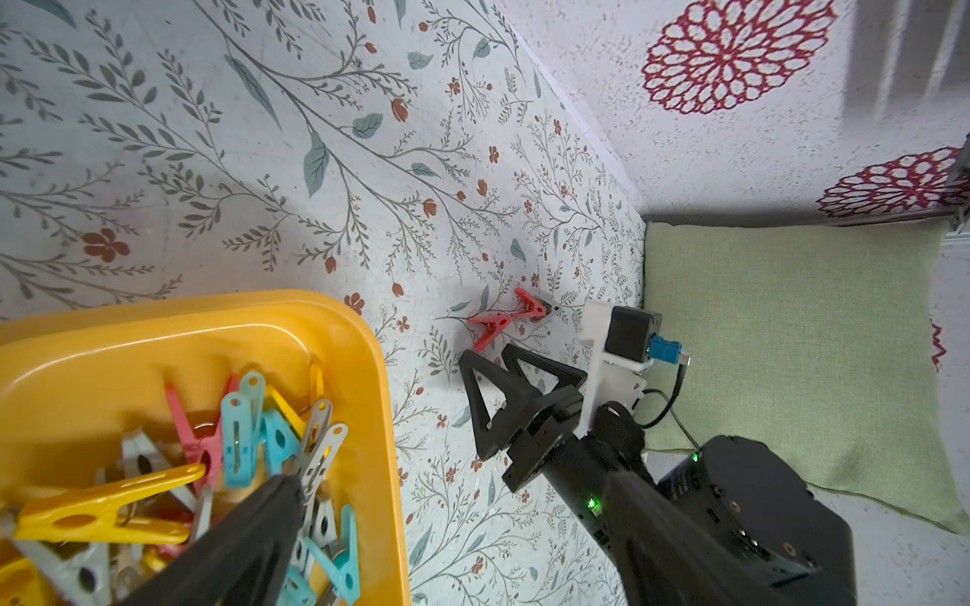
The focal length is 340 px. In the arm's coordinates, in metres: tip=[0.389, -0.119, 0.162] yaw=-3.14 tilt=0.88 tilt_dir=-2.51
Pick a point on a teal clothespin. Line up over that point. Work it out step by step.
Teal clothespin: pixel (281, 443)
Going straight down, the gripper lands at: (282, 390)
Gap right in the picture: about -0.003 m
Gap up in the picture: about -0.027 m
Picture right, in the arm's axes = (cos(yaw), sin(yaw)) = (cos(-3.14), sin(-3.14)) = (-1.000, -0.002)
Picture up, in the arm's axes = (-sin(yaw), cos(yaw)) = (0.002, -1.000)
Move = gap right * picture right + gap up * picture up = -0.003 * (-1.000, -0.002) + (-0.027) * (0.002, -1.000) = (0.003, 0.027) m
Goal = tip + move = (0.389, -0.119) + (0.003, 0.027) = (0.392, -0.092) m
Distance to move = sqrt(0.003^2 + 0.027^2) = 0.027 m
Lined up before moving (within 0.02 m)? 0.027 >= 0.02, so no
